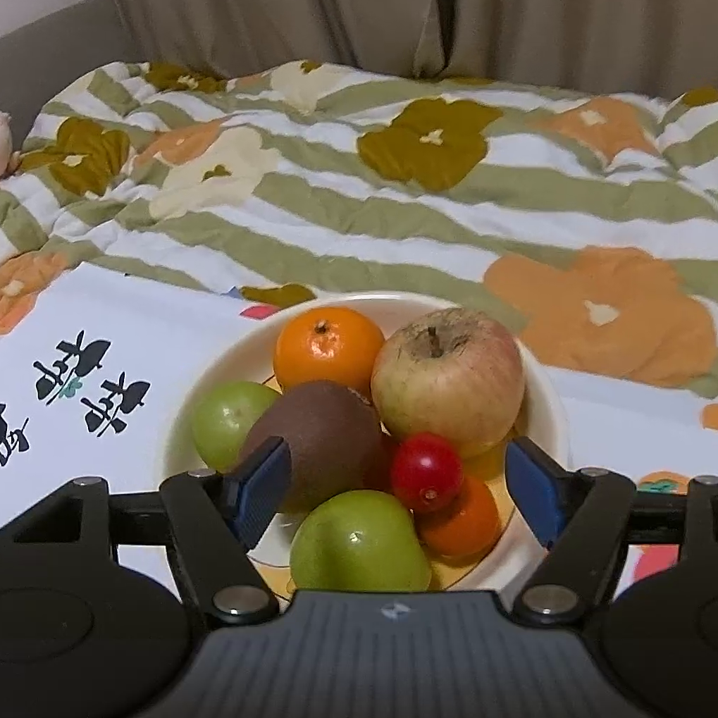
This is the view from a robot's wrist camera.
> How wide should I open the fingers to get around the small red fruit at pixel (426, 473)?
3 centimetres
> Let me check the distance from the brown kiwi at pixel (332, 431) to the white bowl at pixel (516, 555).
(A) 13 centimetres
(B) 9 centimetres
(B)
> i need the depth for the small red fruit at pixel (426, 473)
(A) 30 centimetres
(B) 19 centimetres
(B)
